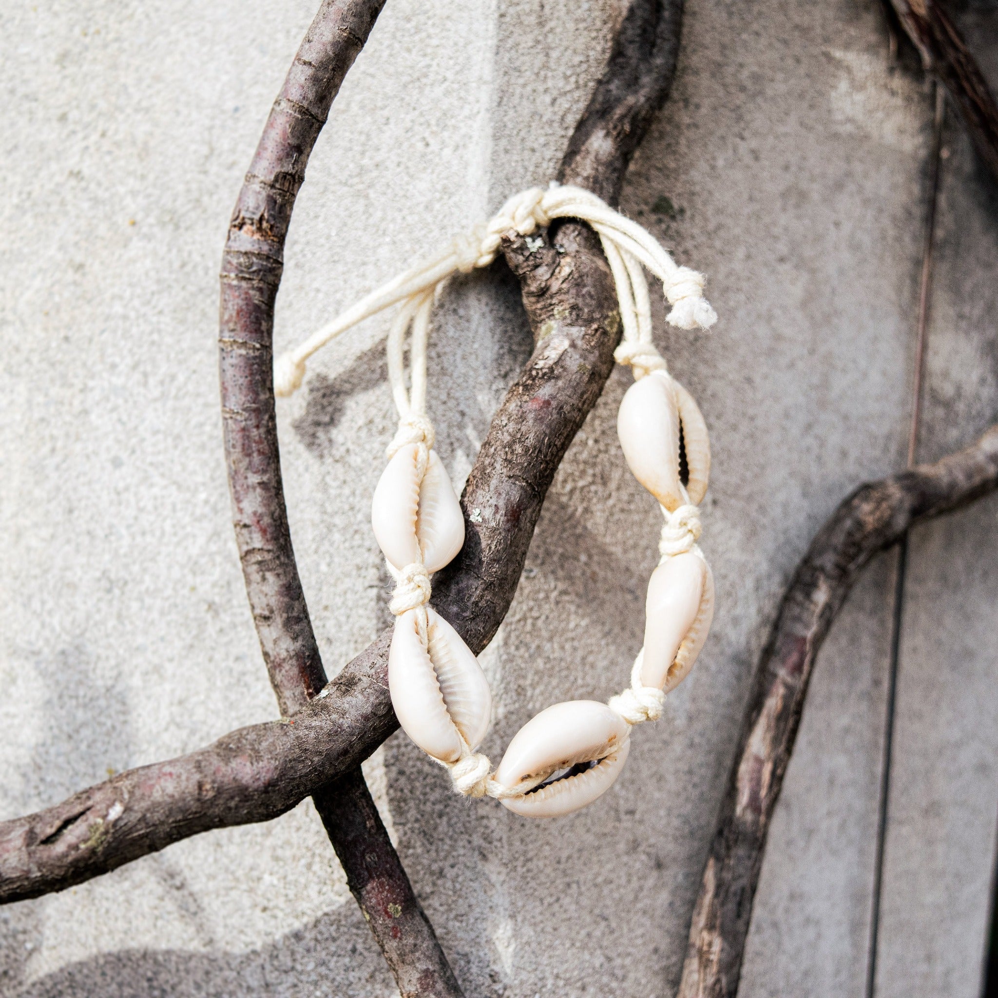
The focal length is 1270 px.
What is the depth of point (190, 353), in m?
0.224
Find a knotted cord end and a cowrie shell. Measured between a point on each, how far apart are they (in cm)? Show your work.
Knotted cord end: at (689, 300), depth ≈ 17.9 cm
Cowrie shell: at (436, 687), depth ≈ 16.7 cm
Gap across the image ≈ 6.3 cm
Depth gap = 17.9 − 16.7 = 1.2 cm
Distance = √(gap across the image² + depth gap²) = √(6.3² + 1.2²) = 6.4 cm
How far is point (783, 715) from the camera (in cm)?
22.7
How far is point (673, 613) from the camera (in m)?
0.181
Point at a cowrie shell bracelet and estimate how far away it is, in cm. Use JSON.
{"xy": [434, 519], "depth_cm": 17.9}
